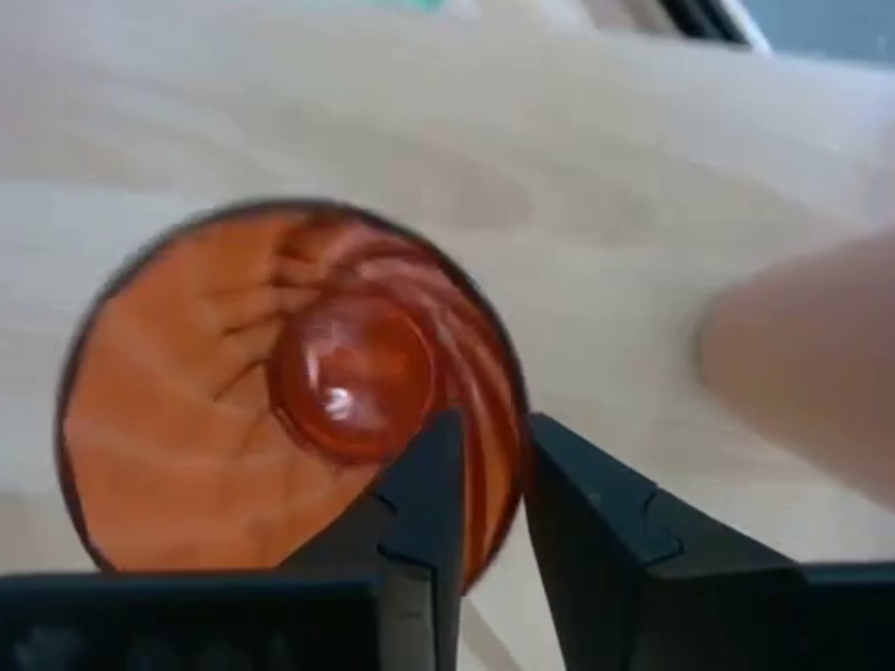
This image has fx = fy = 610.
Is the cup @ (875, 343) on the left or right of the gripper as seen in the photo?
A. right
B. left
A. right
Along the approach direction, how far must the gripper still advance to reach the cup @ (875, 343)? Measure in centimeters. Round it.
2cm
